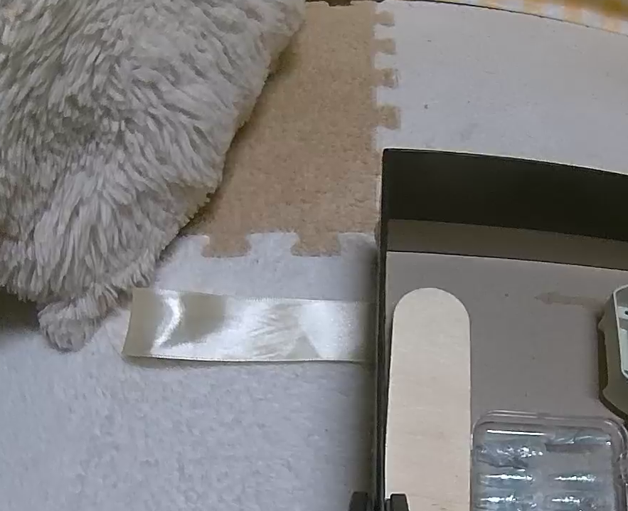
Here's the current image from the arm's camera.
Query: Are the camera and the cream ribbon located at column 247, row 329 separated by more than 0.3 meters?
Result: No.
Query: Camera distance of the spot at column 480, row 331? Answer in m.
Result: About 0.234 meters.
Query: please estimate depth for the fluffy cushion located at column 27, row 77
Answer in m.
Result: About 0.177 meters.
